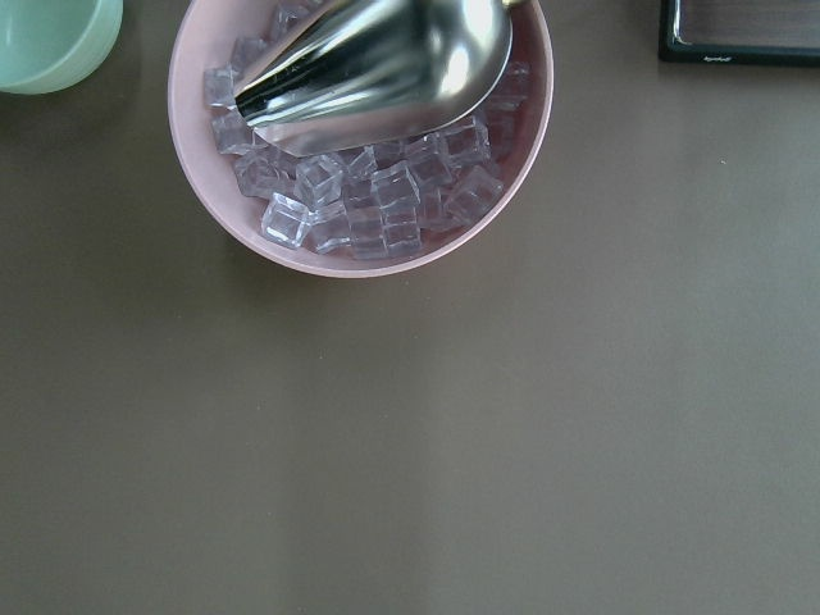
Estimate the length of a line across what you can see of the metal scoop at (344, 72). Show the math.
Actual size ≈ 15.7 cm
Edge pixels: (234, 91), (510, 46)
Size in pixels = √((510 − 234)² + (91 − 46)²) = 280 px
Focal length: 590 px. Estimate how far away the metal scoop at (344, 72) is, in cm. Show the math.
Depth = focal length × actual size / size in pixels = 590 × 15.7 / 280 = 33.1 cm
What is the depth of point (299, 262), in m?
0.32
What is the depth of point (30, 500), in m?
0.41
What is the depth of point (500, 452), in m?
0.39
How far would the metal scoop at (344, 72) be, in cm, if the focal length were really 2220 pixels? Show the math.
Depth = focal length × actual size / size in pixels = 2220 × 15.7 / 280 = 124.5 cm
